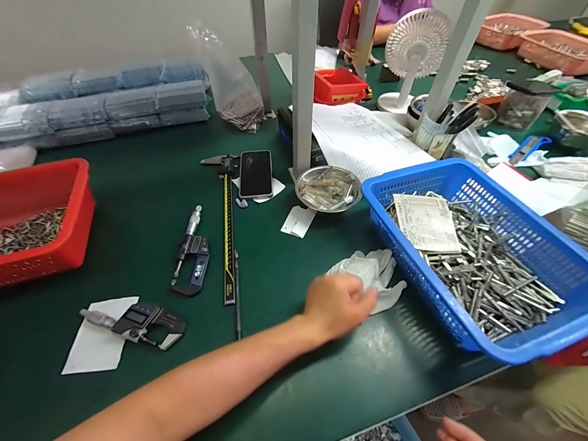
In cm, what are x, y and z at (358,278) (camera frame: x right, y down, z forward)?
(8.7, 7.8, 35.2)

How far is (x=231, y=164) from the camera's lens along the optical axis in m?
0.636

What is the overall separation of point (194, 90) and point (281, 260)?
58.1cm

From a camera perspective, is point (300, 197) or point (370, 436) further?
point (370, 436)

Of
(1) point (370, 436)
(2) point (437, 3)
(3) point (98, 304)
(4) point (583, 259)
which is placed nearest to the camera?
(4) point (583, 259)

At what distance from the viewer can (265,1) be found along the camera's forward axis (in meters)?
0.614

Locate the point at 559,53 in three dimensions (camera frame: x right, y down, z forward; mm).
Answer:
(1060, -664, 1051)

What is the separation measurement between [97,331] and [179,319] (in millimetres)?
120

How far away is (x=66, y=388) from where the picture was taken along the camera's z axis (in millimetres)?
351

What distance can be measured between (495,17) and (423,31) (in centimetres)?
108.7

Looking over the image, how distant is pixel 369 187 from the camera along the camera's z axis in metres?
0.440

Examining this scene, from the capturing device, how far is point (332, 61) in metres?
1.028

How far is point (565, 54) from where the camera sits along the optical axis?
3.388 ft

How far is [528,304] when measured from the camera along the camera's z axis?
1.234 feet

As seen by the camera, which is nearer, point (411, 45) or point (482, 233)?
point (482, 233)

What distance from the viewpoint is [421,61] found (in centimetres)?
73.0

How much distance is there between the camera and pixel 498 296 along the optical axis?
0.371 metres

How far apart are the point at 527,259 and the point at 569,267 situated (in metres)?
0.049

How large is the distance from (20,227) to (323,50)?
110.1cm

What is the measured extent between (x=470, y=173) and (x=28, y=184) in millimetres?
877

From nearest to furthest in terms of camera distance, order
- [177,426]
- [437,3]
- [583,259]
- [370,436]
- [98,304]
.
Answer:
1. [177,426]
2. [583,259]
3. [98,304]
4. [370,436]
5. [437,3]

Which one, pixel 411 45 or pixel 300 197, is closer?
pixel 300 197

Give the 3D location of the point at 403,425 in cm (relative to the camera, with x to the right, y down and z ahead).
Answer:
(29.6, 55.5, 71.5)
